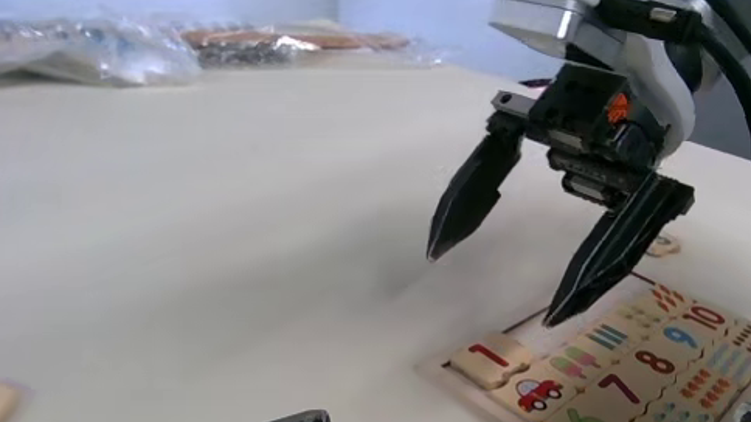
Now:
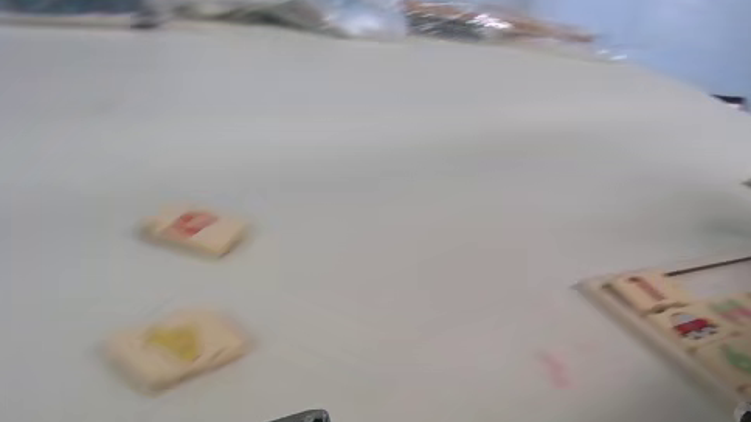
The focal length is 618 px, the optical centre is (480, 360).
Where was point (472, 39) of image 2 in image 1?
[276, 64]
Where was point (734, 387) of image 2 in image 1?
out of view
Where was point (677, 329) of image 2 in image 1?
[523, 402]
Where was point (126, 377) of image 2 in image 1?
out of view
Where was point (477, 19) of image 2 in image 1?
[276, 43]
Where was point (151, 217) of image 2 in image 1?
out of view
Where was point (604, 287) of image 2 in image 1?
[445, 366]
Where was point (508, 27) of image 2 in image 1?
[310, 47]
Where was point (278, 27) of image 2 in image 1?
[46, 83]
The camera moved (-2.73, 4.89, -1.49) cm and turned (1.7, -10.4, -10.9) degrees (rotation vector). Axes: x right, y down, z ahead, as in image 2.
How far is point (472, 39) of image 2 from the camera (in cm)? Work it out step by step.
In image 1: (276, 64)
Lens distortion: small
Corrected for the turn = (276, 64) rotated by (-1.7, 10.4, 10.9) degrees = (450, 74)
Shift in y = 74 - 39 = 35 px
Pixels from centre = 74 - 360 = -286 px
Depth = (focal length × move down - pixels from centre × move ahead) / shift = (618 × 4.89 - (-286) × (-1.49)) / 35 = (3022.02 - 426.14) / 35 = 2595.88 / 35 = 74.2 cm
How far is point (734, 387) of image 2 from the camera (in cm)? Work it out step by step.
In image 1: out of view, so can't triangulate
Depth by eye ≈ 25.9 cm
